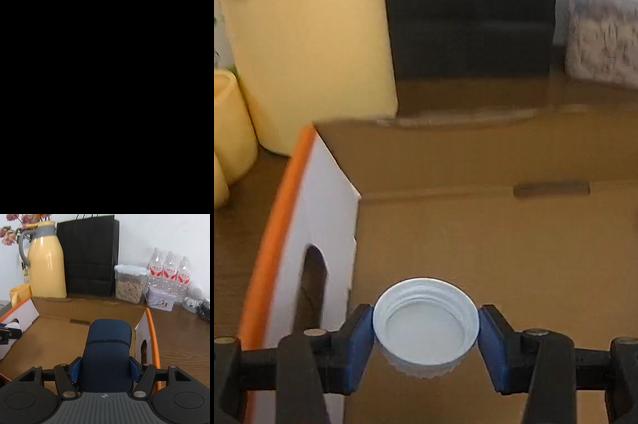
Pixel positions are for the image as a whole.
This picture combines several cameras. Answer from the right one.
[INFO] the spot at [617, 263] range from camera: 9.6 inches
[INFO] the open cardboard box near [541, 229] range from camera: 10.6 inches
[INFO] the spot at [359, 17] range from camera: 11.6 inches
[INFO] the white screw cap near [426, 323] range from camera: 5.2 inches
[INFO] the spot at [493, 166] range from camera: 11.1 inches
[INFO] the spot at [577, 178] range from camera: 11.5 inches
